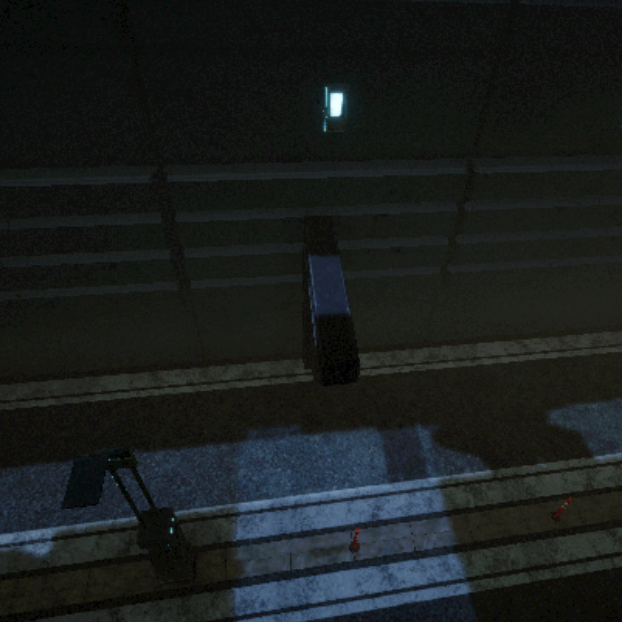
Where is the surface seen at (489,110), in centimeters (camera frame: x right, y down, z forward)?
(333, -374, 861)

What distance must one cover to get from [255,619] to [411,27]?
422 inches

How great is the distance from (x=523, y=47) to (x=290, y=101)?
4042mm

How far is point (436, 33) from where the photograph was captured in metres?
7.28

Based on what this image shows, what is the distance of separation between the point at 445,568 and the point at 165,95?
33.9 ft

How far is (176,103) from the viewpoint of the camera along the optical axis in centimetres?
815

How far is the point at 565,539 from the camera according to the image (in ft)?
35.3

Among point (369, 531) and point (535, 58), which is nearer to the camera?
point (535, 58)

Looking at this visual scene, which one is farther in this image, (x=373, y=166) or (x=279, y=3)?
(x=373, y=166)

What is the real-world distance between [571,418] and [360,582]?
6.51 metres

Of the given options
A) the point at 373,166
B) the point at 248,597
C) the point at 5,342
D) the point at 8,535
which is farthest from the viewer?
the point at 5,342

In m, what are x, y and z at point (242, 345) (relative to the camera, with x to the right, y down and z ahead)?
(-1.71, 0.80, 13.27)

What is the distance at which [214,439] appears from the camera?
12275 mm

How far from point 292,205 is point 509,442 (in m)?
7.74

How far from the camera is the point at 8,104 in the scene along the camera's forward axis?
316 inches

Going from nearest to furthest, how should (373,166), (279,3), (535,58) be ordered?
(279,3)
(535,58)
(373,166)

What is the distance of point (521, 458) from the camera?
1184 centimetres

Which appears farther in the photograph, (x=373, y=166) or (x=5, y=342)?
(x=5, y=342)

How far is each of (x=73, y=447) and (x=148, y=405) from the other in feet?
5.58

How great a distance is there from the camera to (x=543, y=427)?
12.3 metres

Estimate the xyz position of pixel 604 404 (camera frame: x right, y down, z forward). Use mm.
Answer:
(7676, 2401, 12716)

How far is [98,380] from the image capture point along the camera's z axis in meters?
13.3

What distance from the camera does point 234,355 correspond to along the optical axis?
1359 centimetres
